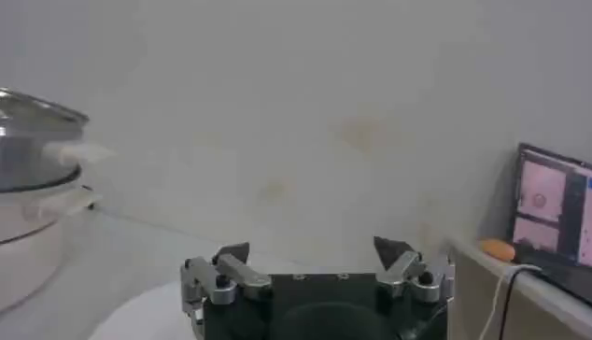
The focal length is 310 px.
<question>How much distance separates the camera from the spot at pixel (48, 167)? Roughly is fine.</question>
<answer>Approx. 33 cm.</answer>
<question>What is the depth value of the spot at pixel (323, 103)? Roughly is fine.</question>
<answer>Approx. 63 cm.</answer>
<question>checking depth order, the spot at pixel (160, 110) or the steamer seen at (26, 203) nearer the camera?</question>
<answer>The steamer seen at (26, 203).</answer>
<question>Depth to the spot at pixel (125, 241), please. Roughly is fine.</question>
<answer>Approx. 57 cm.</answer>
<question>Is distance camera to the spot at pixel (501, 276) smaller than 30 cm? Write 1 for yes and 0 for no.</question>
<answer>0</answer>
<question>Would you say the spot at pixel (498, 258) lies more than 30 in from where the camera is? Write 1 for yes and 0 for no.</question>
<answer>0</answer>
